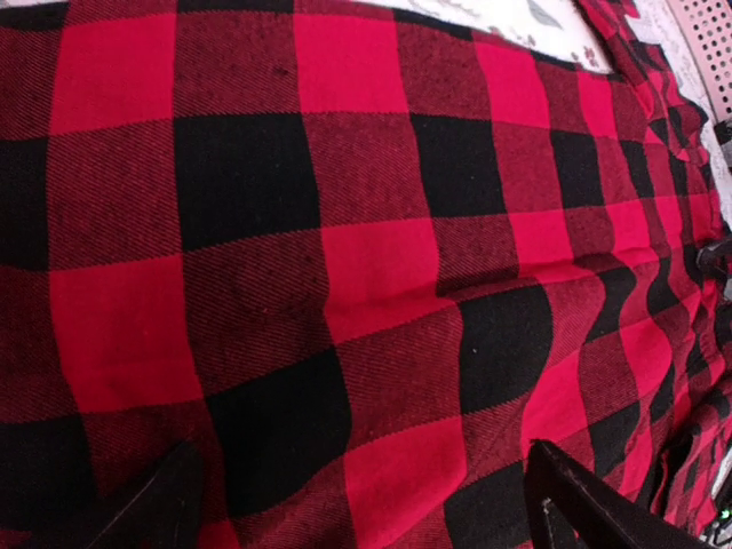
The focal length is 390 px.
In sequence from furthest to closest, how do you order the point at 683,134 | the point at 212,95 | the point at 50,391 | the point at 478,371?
the point at 683,134 → the point at 478,371 → the point at 212,95 → the point at 50,391

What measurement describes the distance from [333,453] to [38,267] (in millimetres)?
99

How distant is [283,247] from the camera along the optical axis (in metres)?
0.11

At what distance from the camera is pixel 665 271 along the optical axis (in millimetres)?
201

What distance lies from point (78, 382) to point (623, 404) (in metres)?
0.23

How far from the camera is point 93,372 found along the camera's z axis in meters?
0.09

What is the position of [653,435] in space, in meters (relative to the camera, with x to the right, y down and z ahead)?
(0.191, 0.109, 0.190)

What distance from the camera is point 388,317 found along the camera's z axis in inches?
4.50

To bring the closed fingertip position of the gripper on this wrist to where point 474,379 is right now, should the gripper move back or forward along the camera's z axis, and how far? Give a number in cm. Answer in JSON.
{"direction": "forward", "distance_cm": 3.2}

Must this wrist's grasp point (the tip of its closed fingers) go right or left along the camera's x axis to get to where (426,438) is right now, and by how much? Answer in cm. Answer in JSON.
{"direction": "right", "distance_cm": 2.1}

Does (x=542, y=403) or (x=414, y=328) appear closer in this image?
(x=414, y=328)

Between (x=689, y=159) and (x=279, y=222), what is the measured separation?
13.54 inches

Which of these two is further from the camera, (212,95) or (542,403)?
(542,403)

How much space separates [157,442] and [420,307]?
8.6cm

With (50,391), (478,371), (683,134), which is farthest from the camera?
(683,134)

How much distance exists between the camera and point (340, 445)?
107 millimetres

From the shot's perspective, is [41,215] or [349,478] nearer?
[41,215]

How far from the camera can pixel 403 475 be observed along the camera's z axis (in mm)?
116

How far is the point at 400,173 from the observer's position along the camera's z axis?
0.12 m

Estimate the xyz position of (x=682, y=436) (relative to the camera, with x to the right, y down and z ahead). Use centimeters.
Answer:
(24.0, 12.5, 20.6)

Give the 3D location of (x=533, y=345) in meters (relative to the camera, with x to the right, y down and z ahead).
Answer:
(0.064, 0.029, 0.134)

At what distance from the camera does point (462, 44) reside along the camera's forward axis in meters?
0.14

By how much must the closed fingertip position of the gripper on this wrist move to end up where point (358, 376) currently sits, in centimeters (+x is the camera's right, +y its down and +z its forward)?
(-0.2, -2.1, 1.7)

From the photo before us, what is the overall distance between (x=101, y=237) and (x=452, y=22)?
0.512ft

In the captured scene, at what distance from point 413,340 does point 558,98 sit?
0.14 m

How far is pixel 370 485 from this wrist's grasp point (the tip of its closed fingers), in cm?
2.4

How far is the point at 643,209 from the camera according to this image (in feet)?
0.65
